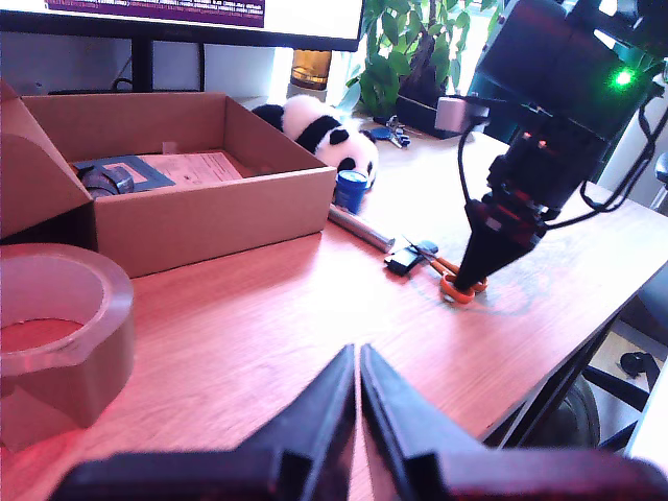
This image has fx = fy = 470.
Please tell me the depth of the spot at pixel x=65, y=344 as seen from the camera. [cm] 22.5 centimeters.
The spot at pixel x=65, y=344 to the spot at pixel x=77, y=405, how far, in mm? 33 millimeters.
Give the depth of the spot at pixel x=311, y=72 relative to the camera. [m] 0.746 meters.
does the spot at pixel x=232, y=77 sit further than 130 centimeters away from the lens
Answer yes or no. No.
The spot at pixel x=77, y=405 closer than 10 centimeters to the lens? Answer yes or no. No.
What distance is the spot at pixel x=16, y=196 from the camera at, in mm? 276 millimeters.
